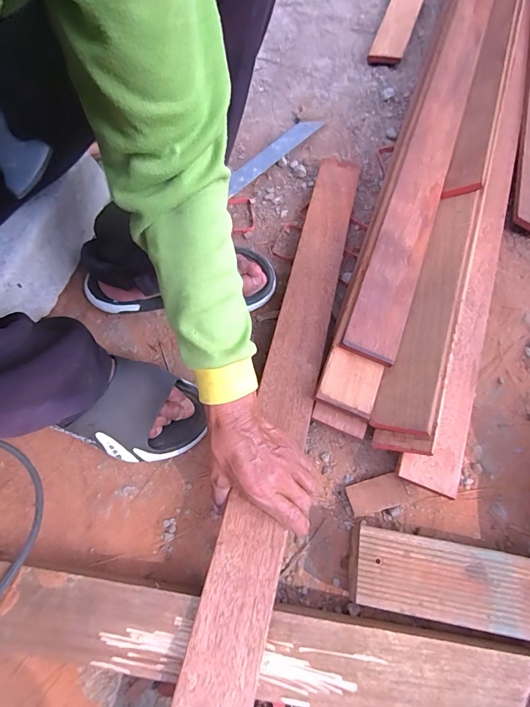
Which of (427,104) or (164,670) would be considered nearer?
(164,670)

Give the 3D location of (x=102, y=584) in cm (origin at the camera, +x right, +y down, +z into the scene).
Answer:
(-15.1, 21.6, 34.4)

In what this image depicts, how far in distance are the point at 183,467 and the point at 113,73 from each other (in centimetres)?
37.2

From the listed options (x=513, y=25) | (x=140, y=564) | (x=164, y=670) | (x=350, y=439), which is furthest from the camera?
(x=513, y=25)

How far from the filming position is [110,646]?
1.074 ft

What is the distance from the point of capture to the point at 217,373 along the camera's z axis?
0.33m

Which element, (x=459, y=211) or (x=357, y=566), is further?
(x=459, y=211)

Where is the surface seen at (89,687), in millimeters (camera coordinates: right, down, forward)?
(-169, 323, 353)

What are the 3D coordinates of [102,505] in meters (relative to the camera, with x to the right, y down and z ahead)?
(-0.184, 0.172, 0.421)

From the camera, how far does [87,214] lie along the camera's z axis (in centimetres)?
53.7

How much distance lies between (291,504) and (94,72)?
0.35 metres

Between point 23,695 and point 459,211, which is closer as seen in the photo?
point 23,695

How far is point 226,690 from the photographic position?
11.84 inches

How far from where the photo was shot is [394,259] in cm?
48.1

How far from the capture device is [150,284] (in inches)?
18.14

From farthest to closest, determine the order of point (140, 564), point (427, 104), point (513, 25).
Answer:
1. point (513, 25)
2. point (427, 104)
3. point (140, 564)

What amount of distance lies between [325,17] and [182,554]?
3.529ft

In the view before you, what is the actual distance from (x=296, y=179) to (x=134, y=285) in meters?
0.35

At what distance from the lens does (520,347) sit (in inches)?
20.11

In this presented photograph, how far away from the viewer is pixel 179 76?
0.753 ft

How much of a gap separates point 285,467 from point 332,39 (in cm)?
89.7

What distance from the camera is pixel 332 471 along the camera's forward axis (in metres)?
0.45

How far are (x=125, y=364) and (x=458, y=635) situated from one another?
421 mm
